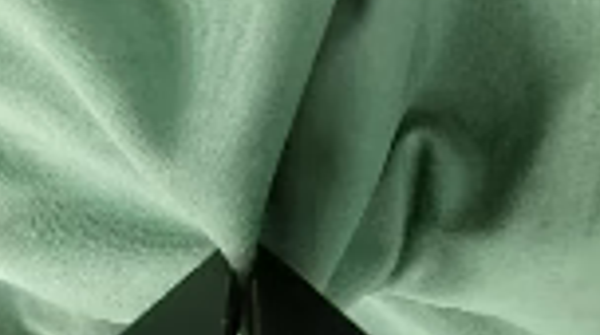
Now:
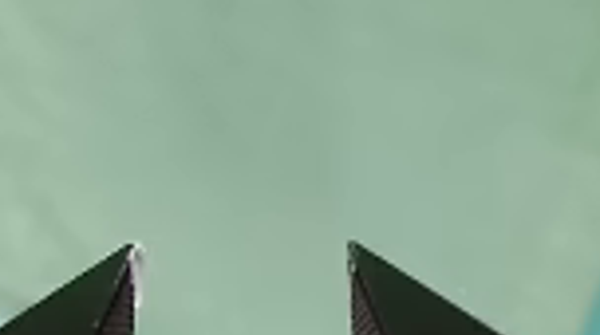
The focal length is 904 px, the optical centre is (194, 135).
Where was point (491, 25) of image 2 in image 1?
out of view
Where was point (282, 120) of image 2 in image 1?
out of view
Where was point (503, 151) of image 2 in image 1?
out of view
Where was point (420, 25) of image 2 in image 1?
out of view
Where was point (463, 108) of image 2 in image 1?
out of view
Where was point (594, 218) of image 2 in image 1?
out of view
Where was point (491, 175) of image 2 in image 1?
out of view
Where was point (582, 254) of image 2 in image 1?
out of view
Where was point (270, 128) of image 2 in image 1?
out of view
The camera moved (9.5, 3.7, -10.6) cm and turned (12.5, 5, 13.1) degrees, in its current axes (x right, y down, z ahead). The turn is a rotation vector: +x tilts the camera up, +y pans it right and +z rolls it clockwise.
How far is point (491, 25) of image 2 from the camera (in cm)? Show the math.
In image 1: out of view, so can't triangulate
Depth ≈ 26.9 cm
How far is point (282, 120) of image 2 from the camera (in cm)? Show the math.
In image 1: out of view, so can't triangulate
Depth ≈ 30.3 cm
